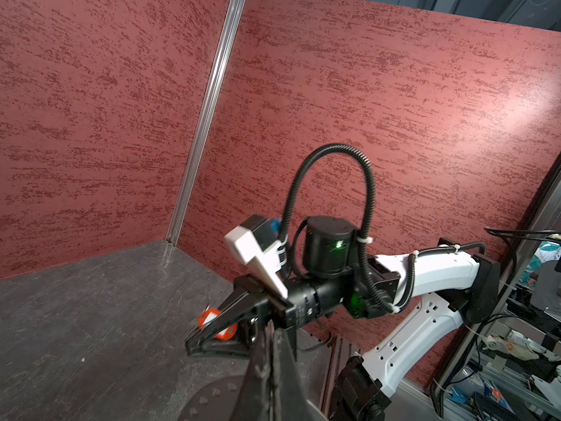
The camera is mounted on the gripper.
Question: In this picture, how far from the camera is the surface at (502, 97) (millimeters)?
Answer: 624 millimeters

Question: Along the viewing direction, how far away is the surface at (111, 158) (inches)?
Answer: 24.7 inches

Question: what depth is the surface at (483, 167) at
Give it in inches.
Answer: 25.5 inches

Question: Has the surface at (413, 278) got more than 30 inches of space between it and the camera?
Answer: no

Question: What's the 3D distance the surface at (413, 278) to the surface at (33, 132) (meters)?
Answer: 0.747 meters

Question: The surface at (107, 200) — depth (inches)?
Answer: 26.1 inches

